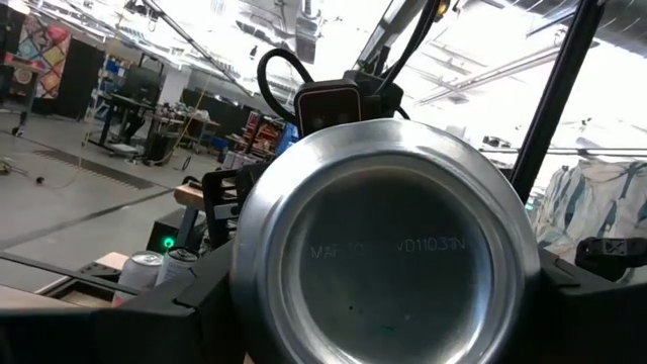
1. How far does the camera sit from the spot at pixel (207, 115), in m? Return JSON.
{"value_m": 5.186}
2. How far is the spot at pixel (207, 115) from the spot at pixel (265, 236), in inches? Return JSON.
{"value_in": 218.6}
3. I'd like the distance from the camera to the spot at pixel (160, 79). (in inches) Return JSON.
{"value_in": 192.4}
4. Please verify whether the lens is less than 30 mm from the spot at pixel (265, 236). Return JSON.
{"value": false}
